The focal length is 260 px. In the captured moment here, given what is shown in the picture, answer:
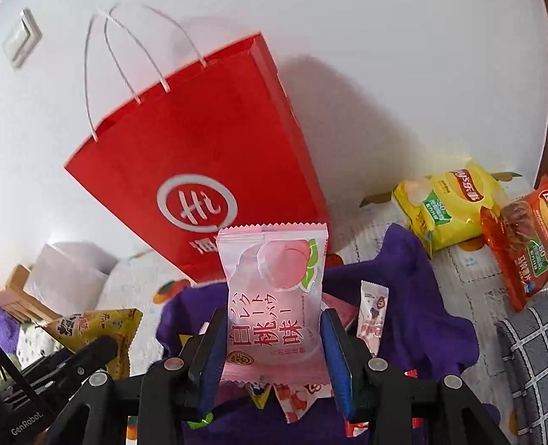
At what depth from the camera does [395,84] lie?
271mm

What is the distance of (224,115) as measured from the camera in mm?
184

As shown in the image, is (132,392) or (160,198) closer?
(132,392)

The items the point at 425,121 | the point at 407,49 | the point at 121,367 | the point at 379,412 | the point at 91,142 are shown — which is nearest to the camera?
the point at 379,412

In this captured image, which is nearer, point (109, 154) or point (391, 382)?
point (391, 382)

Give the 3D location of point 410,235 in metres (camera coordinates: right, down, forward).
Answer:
(0.153, 0.012, 0.262)

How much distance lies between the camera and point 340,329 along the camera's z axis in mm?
93

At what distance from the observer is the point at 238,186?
0.782 ft

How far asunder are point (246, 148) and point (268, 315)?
145 mm

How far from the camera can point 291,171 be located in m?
0.23

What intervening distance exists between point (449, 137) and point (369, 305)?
0.931 ft

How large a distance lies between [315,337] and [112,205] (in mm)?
262

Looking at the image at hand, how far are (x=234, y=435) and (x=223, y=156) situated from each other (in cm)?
27.8

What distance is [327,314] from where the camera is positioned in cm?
10.4

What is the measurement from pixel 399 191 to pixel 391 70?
0.16m

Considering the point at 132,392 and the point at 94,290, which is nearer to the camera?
the point at 132,392

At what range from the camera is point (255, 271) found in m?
0.11

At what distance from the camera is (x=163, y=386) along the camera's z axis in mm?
59

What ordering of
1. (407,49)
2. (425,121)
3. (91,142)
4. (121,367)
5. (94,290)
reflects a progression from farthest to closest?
(94,290), (425,121), (407,49), (91,142), (121,367)

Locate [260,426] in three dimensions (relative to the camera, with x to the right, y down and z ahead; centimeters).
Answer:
(-1.4, 20.7, 20.4)

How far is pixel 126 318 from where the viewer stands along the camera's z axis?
0.16 m

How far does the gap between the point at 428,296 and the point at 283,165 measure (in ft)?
0.62

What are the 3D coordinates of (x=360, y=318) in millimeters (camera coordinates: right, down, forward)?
(85, 92, 231)
